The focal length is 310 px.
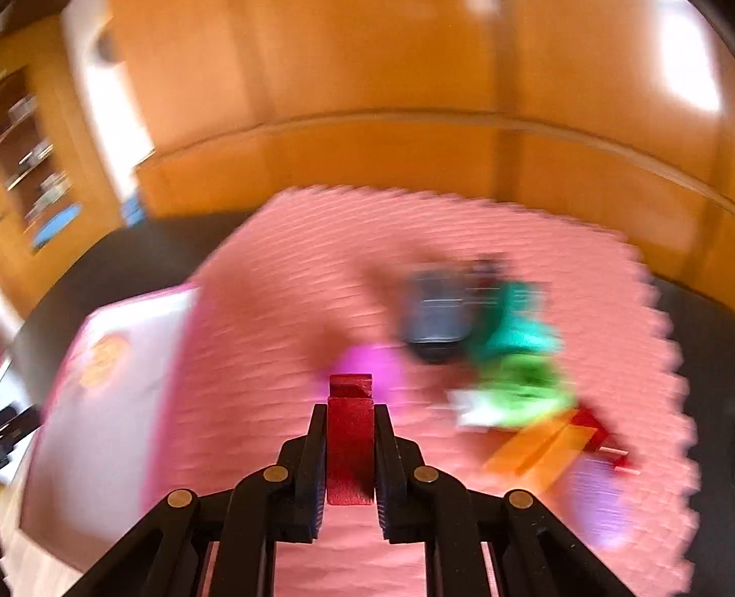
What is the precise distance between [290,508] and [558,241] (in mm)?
413

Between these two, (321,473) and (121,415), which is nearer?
(321,473)

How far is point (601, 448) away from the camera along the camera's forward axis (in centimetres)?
14.6

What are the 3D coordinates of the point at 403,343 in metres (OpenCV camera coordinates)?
(0.030, 0.037, 0.255)

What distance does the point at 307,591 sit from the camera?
0.391 feet

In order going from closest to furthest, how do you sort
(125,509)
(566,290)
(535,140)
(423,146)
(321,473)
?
(321,473), (125,509), (566,290), (535,140), (423,146)

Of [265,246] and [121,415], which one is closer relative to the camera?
[121,415]

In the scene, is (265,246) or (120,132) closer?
(265,246)

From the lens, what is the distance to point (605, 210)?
0.356 metres

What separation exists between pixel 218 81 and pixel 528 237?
0.559 meters

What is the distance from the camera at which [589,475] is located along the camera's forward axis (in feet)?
0.429

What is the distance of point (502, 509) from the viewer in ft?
0.211

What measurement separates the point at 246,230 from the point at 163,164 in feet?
1.365

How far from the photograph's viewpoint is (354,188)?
49.1 cm

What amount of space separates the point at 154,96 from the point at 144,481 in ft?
2.337

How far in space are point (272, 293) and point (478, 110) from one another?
0.355m

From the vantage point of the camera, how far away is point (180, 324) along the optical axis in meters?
0.290

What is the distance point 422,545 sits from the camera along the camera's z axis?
14.0 centimetres

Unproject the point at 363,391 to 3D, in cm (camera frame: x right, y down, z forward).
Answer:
(-0.1, 3.3, 10.9)

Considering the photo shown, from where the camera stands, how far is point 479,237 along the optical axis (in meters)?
0.360

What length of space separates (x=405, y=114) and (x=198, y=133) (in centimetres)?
41.5

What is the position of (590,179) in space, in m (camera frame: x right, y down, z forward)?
(0.316, -0.177, 0.341)

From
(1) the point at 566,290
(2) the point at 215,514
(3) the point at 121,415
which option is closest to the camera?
(2) the point at 215,514
